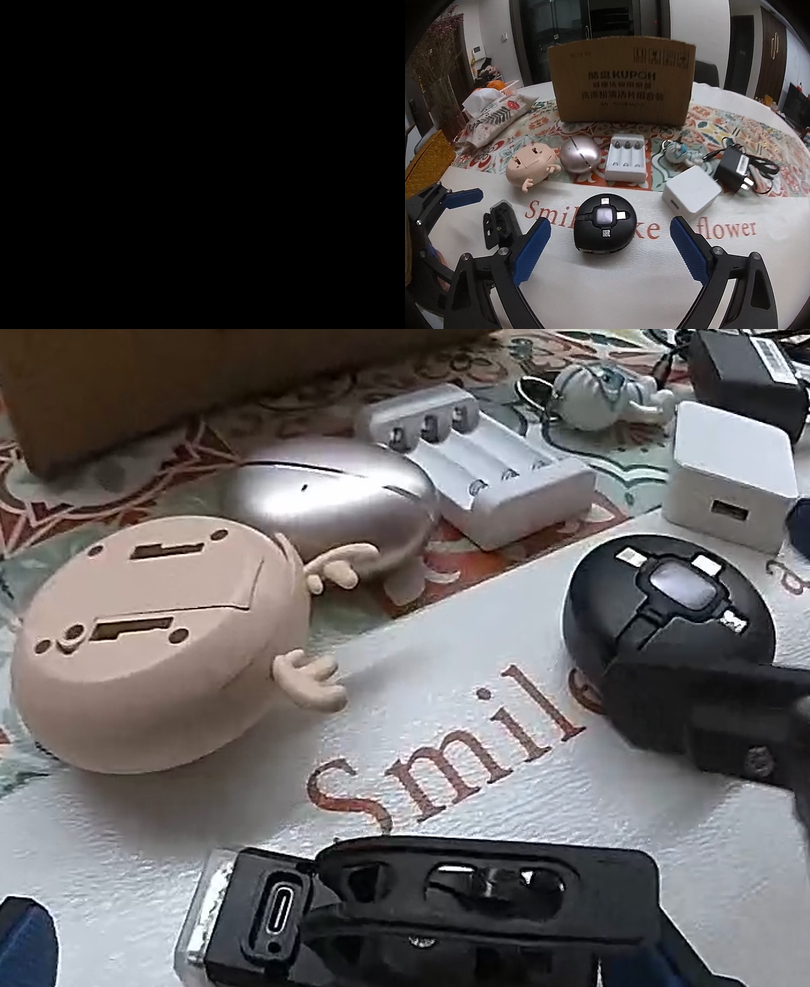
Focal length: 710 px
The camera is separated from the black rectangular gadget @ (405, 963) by 9.9 cm.
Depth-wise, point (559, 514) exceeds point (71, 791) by 6.5 cm.
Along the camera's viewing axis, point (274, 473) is 18.5 cm out.
